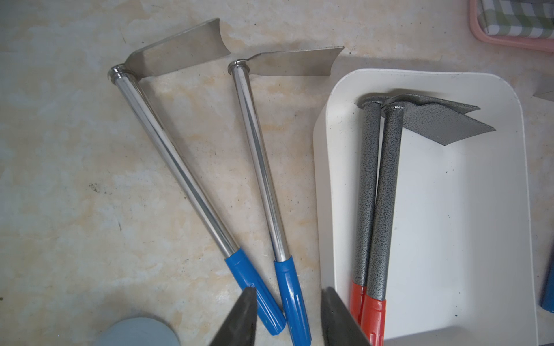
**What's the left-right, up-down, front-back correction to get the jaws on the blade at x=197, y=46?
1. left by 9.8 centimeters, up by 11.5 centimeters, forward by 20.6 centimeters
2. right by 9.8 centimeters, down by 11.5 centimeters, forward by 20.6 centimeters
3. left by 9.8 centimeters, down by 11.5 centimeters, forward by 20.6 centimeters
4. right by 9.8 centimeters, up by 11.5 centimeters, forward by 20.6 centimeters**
1

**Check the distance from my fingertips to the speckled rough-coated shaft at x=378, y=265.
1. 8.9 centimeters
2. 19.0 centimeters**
2

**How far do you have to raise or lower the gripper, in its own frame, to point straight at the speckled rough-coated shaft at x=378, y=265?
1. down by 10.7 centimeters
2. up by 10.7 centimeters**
1

